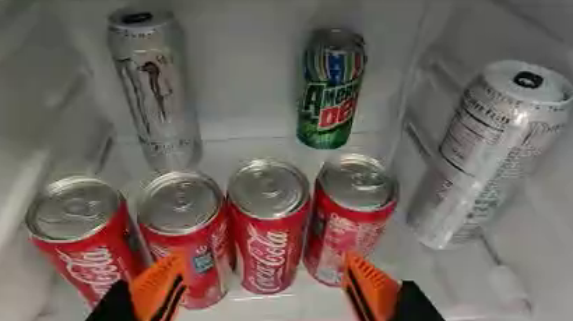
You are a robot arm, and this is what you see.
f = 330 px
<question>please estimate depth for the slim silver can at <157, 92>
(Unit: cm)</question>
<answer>29.9 cm</answer>
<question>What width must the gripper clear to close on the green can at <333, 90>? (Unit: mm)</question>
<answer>60 mm</answer>
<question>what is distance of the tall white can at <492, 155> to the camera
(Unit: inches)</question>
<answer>9.0 in</answer>
